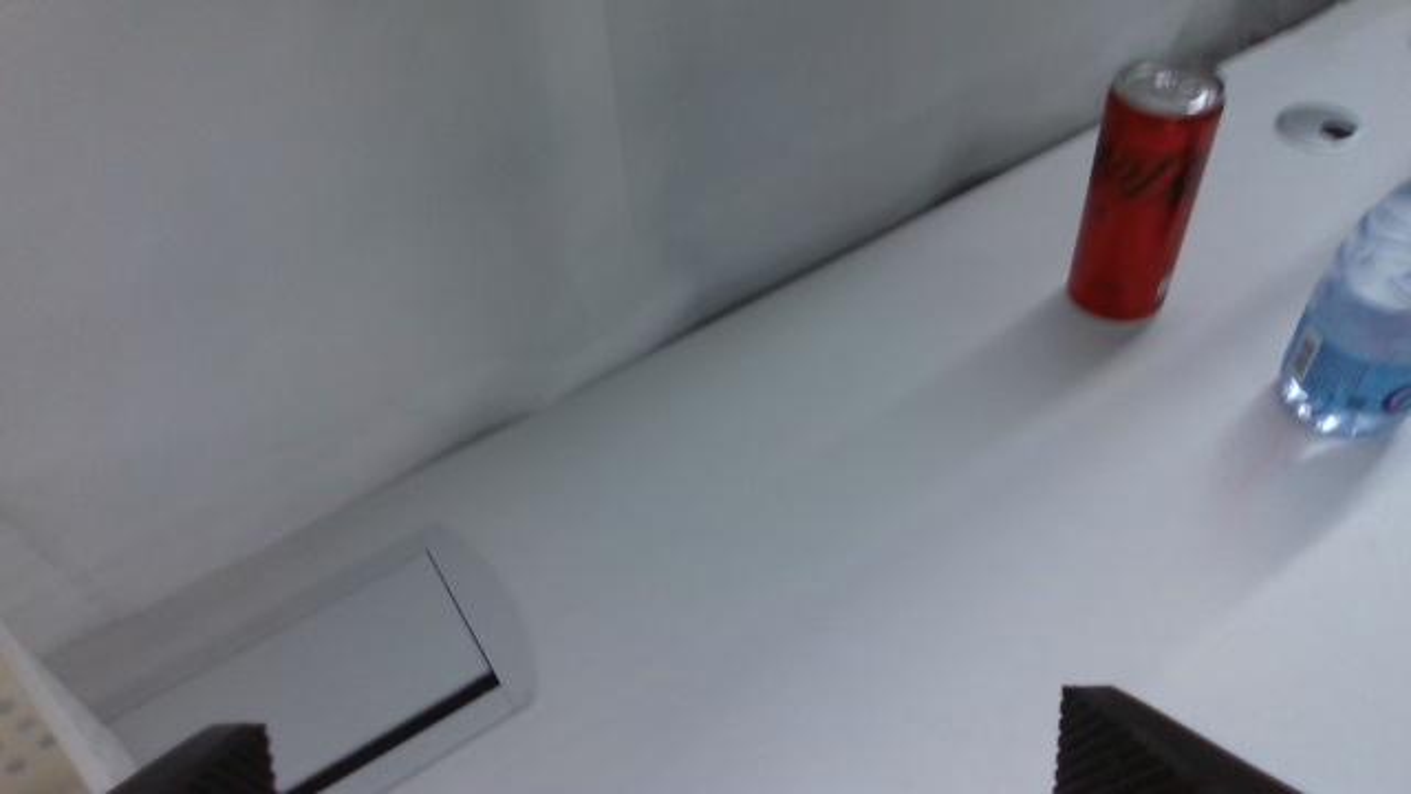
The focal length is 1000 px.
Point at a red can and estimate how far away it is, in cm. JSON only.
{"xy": [1162, 98], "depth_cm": 47.4}
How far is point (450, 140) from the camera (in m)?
0.422
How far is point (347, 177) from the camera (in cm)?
40.5
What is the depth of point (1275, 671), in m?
0.420
